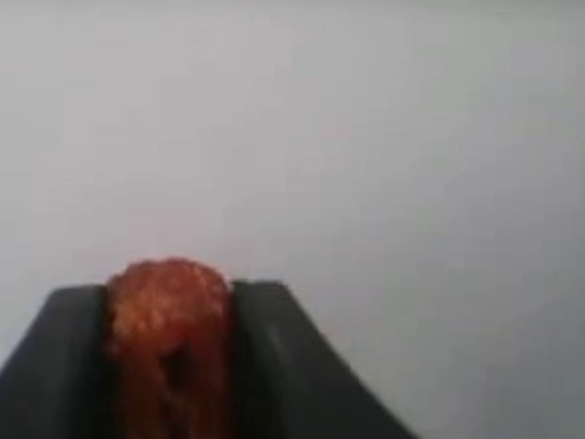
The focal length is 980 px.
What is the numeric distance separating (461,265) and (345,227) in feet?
0.056

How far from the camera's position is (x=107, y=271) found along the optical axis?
5.20 inches

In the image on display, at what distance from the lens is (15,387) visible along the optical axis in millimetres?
91

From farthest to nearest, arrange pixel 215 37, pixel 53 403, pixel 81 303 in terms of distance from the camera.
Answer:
pixel 215 37, pixel 81 303, pixel 53 403

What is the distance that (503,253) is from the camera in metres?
0.143

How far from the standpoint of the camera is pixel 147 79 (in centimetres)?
12.9

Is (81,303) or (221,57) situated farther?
(221,57)

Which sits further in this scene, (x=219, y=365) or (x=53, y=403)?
(x=219, y=365)

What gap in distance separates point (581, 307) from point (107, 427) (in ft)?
0.232

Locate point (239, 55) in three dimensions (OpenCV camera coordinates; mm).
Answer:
(-7, -22, 131)

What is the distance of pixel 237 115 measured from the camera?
132 millimetres

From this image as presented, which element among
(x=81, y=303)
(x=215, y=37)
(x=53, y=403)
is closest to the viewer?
(x=53, y=403)

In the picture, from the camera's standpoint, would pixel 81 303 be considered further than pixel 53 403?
Yes

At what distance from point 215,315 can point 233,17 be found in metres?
0.040

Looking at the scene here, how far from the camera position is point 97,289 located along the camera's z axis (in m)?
0.116

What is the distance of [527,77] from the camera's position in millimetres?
139

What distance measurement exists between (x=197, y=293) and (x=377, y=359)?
0.115 feet

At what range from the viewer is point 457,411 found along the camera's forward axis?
146 millimetres

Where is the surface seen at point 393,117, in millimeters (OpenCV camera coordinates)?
(14, -14, 137)

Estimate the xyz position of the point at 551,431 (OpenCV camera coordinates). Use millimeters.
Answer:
(35, 29, 149)

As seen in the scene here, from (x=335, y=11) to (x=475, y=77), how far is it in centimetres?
2.1

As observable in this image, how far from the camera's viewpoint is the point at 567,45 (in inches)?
5.50
